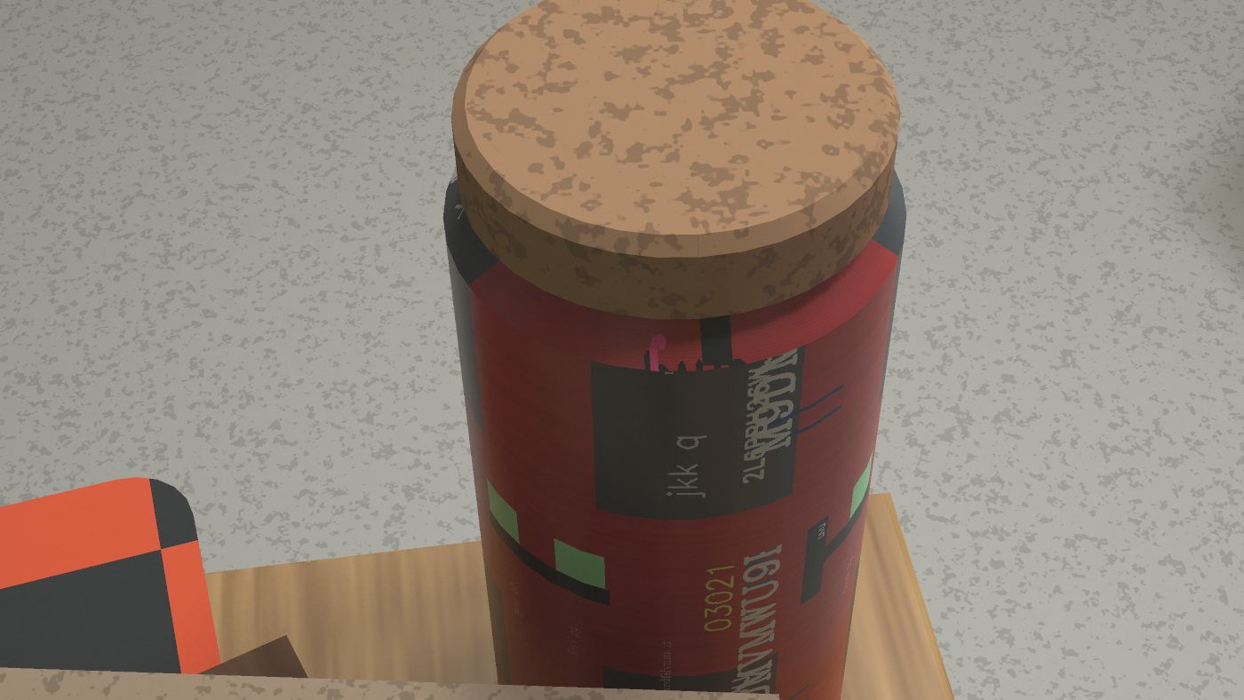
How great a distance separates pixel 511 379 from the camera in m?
0.25

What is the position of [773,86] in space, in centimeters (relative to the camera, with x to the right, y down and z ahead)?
(2.1, -3.6, 24.0)

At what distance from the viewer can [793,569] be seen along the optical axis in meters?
0.27

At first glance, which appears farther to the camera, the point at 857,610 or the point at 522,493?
the point at 857,610

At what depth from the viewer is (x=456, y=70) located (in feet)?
5.57

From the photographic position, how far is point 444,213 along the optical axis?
9.95 inches

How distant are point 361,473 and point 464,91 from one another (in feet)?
3.71

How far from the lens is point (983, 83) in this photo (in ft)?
5.49

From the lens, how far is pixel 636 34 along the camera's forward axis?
0.816 feet

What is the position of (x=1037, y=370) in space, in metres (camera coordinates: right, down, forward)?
(0.333, 0.017, 1.415)

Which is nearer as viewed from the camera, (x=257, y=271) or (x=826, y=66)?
(x=826, y=66)

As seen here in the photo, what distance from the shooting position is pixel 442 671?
34.9 cm

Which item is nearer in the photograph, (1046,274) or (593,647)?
(593,647)

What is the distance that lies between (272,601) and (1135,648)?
38.72 inches

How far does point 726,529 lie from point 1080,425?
1169 millimetres

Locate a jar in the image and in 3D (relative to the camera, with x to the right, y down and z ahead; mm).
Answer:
[673, 337], at (7, -2, 231)

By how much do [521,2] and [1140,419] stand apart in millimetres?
759

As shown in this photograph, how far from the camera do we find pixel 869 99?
238mm
